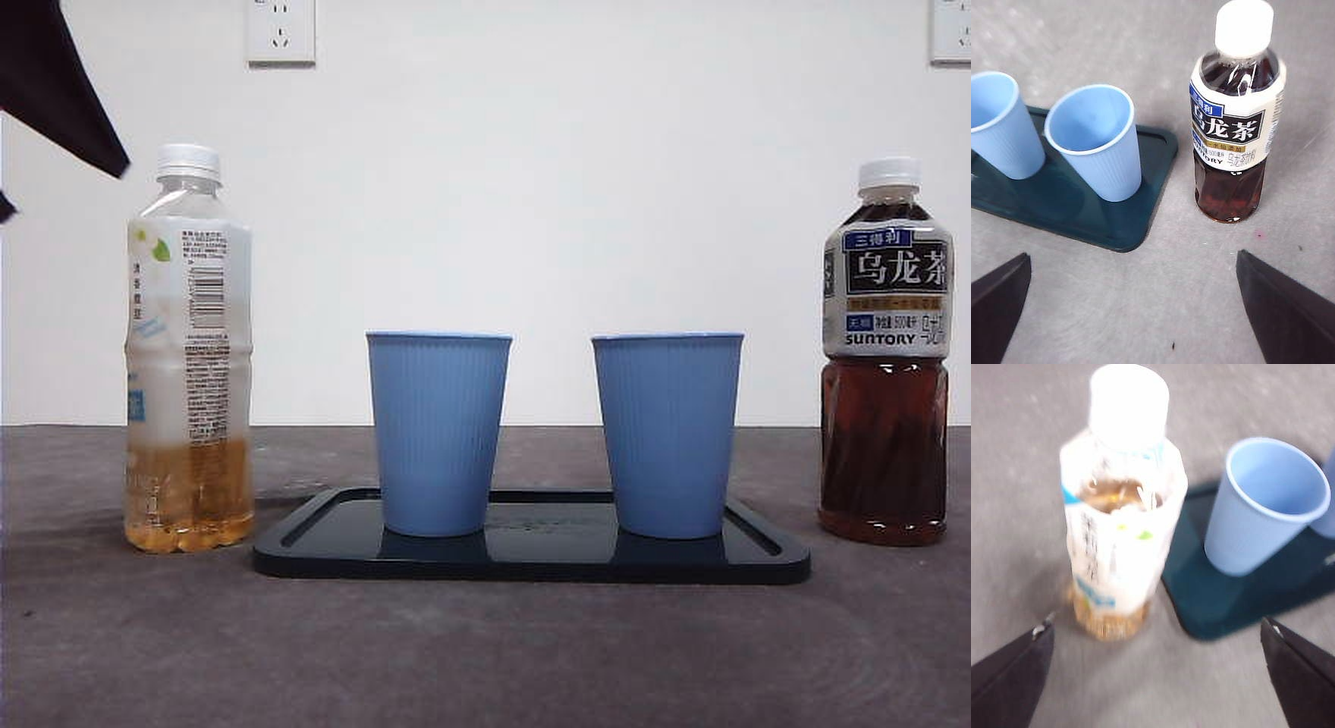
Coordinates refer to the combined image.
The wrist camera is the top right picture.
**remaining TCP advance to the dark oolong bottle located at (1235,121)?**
113 millimeters

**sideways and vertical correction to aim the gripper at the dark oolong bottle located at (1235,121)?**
64 millimeters to the right, 28 millimeters up

